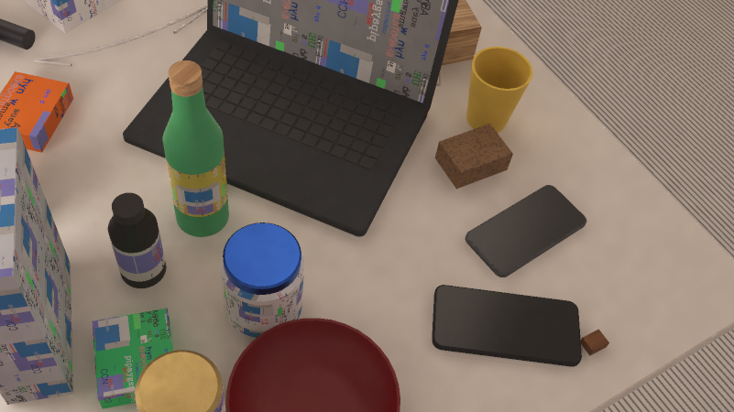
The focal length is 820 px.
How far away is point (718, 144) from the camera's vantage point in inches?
80.20

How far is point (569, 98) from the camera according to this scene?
1.10 metres

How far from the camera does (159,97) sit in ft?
3.34

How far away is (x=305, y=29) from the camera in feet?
3.39

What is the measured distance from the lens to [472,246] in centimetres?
93.9

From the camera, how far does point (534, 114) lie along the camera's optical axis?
1074mm

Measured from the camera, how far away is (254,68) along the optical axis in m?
1.06

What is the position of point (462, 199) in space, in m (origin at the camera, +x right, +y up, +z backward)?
(0.114, 0.008, -0.983)

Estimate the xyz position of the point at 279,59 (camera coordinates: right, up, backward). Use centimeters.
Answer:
(-11.4, 19.3, -107.5)

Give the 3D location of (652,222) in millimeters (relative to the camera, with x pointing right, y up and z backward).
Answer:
(342, -20, -989)

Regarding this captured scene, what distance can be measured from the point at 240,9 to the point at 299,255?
1.342ft

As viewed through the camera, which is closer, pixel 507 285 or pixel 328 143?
pixel 507 285

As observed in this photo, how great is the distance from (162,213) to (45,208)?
0.17 meters

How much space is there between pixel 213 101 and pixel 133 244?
276 millimetres

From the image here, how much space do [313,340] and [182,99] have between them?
275 millimetres

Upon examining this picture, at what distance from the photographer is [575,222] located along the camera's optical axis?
38.13 inches

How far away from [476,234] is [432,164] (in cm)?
11.5

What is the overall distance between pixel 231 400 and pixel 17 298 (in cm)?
22.9

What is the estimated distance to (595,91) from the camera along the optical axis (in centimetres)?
210.6
